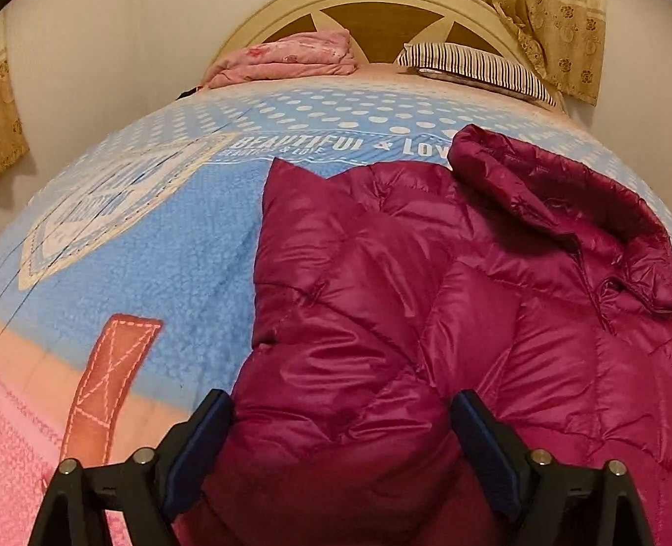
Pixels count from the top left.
Depth-wise, of the surface at [457, 473] and the jacket at [436, 290], the nearer is the surface at [457, 473].
The depth of the surface at [196, 358] is 0.141 m.
The straight-line distance between the jacket at [436, 290] and the surface at [378, 370] is 0.048 m.
From the lens, the surface at [439, 429] is about 0.086 m away.
Comparing the surface at [257, 351] and the surface at [579, 188], the smaller distance from the camera belongs to the surface at [257, 351].
Taking depth into account, the surface at [257, 351] and the surface at [439, 429] are 0.069 m apart.
